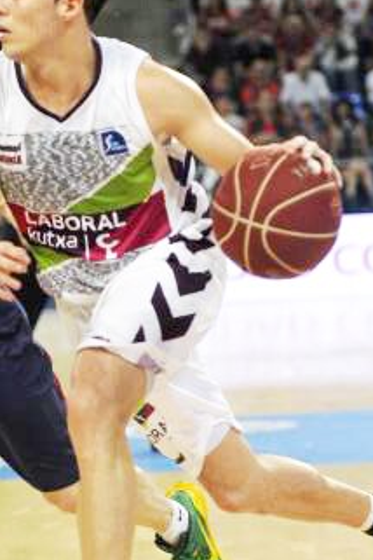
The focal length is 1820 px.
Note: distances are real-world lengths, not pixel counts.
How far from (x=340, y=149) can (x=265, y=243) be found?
1299 cm

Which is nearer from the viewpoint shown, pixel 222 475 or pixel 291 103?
pixel 222 475

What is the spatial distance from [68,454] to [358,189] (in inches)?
483

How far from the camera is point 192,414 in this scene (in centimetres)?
472

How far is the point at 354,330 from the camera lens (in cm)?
1393

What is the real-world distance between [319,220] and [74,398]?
2.39ft

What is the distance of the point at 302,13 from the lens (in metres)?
18.8

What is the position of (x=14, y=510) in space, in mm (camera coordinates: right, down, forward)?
(-711, 953, 7522)

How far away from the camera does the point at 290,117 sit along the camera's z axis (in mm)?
17862

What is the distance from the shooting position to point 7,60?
183 inches

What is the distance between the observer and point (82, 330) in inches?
185

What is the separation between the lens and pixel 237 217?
4391 mm

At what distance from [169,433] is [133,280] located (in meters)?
0.52

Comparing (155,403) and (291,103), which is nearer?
(155,403)

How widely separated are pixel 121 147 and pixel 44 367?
69 cm

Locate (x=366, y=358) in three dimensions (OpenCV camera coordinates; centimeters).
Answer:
(119, 52, 1211)

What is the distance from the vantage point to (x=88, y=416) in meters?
4.30

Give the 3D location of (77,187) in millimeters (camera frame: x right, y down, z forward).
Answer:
(-272, -231, 4535)

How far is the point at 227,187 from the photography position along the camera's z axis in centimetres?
440

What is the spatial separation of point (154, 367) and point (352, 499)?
2.86 ft
